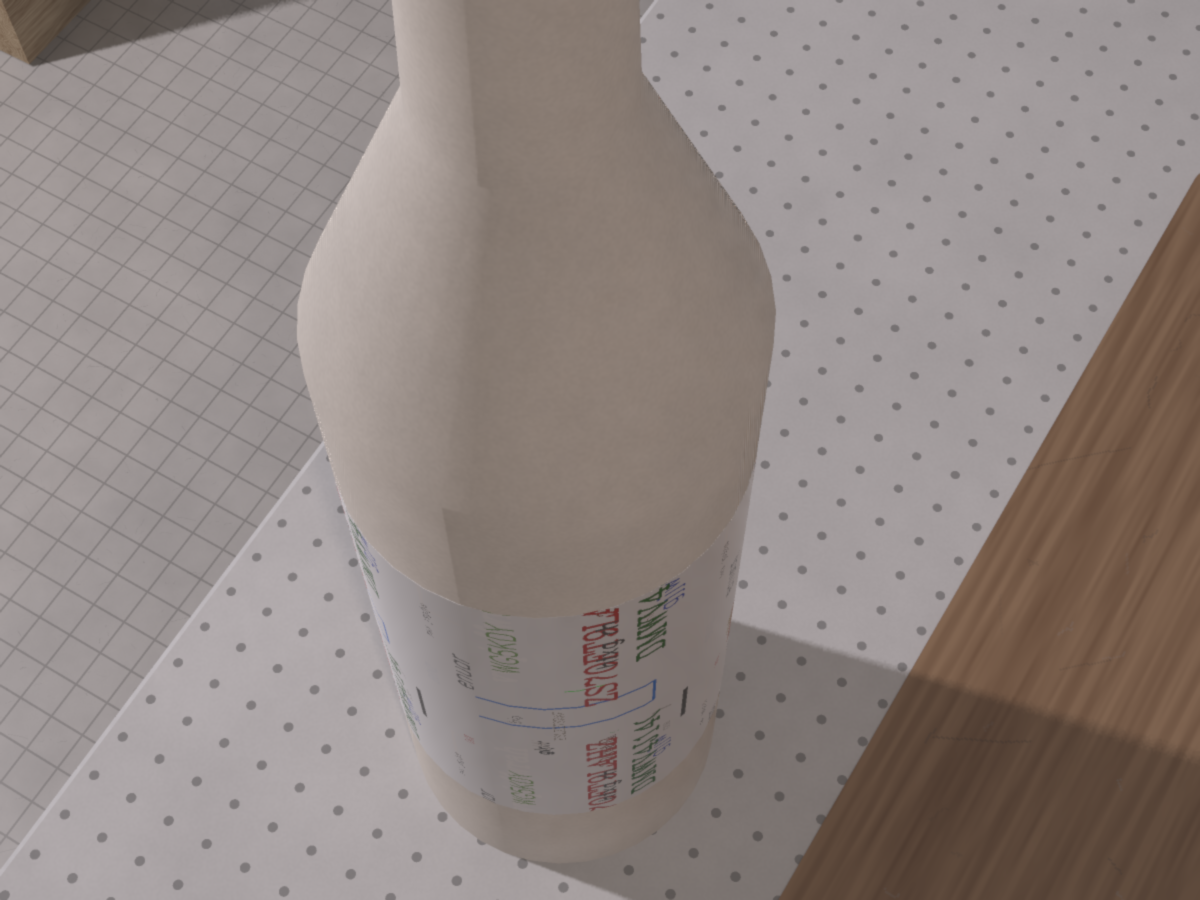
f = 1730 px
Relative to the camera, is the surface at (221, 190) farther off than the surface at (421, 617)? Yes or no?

Yes

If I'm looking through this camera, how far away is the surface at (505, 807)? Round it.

39 cm

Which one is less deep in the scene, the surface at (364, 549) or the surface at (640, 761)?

The surface at (364, 549)

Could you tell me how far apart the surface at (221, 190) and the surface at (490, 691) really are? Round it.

123 cm

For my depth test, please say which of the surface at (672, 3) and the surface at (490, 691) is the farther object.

The surface at (672, 3)

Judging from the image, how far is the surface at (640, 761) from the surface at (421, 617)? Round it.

8 cm

